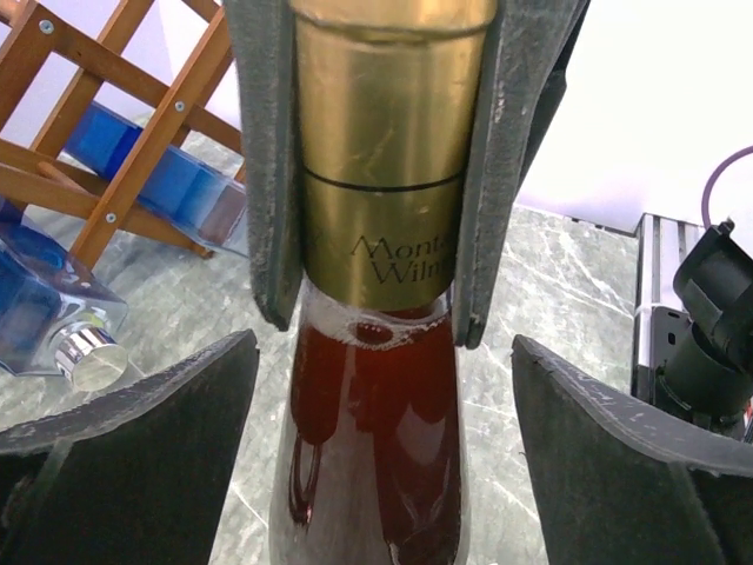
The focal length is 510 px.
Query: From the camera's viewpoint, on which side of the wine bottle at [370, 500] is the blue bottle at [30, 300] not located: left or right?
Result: right
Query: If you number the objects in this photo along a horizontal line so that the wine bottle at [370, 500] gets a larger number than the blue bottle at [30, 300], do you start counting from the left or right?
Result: left
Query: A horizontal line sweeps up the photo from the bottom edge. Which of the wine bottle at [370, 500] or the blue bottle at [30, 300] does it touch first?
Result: the wine bottle
